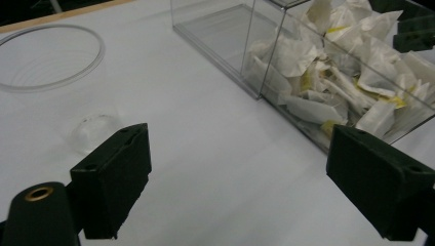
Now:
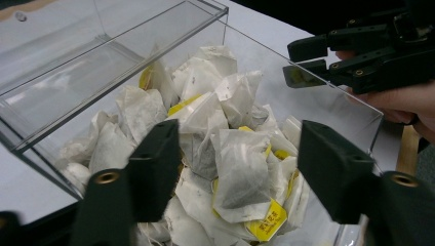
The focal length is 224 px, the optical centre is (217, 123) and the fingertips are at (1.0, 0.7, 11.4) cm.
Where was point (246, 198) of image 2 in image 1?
[381, 83]
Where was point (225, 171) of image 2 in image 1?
[370, 62]
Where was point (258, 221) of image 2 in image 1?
[388, 97]
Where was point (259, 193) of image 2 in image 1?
[389, 83]
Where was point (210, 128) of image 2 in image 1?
[355, 44]
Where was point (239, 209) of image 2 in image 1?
[375, 88]
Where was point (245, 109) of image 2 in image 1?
[380, 37]
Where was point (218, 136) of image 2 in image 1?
[368, 42]
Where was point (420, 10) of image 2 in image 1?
out of view
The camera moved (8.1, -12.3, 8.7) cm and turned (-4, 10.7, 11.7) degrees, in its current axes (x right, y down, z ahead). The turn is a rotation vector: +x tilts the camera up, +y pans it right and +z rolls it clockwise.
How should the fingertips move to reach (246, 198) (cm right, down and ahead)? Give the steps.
Match in image 1: (381, 83)
Lens distortion: small
Corrected for the turn = (381, 83) rotated by (4, -10.7, -11.7) degrees = (315, 46)
Shift in y = 46 - 198 = -152 px
Pixels from centre = 46 - 123 = -77 px
Depth = (focal length × move down - pixels from centre × move ahead) / shift = (224 × (-12.3) - (-77) × 8.7) / (-152) = (-2755.2 - (-669.9)) / (-152) = -2085.3 / (-152) = 13.7 cm
Right of the camera = (x - centre x) × depth / focal length = (246 - 217) × 13.7 / 224 = 1.8 cm
Down from the camera = (y - centre y) × depth / focal length = (198 - 123) × 13.7 / 224 = 4.6 cm
Offset = (right, down, depth) - fingertips = (1.8, 4.6, 13.7) - (1.0, 0.7, 11.4) = (0.8, 3.9, 2.3) cm
Between the fingers? no
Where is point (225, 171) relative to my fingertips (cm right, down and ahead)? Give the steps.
Match in image 1: (370, 62)
Lens distortion: small
Corrected for the turn = (370, 62) rotated by (4, -10.7, -11.7) degrees = (303, 28)
Shift in y = 28 - 171 = -143 px
Pixels from centre = 28 - 123 = -95 px
Depth = (focal length × move down - pixels from centre × move ahead) / shift = (224 × (-12.3) - (-95) × 8.7) / (-143) = (-2755.2 - (-826.5)) / (-143) = -1928.7 / (-143) = 13.5 cm
Right of the camera = (x - centre x) × depth / focal length = (225 - 217) × 13.5 / 224 = 0.5 cm
Down from the camera = (y - centre y) × depth / focal length = (171 - 123) × 13.5 / 224 = 2.9 cm
Offset = (right, down, depth) - fingertips = (0.5, 2.9, 13.5) - (1.0, 0.7, 11.4) = (-0.5, 2.2, 2.1) cm
Between the fingers? no
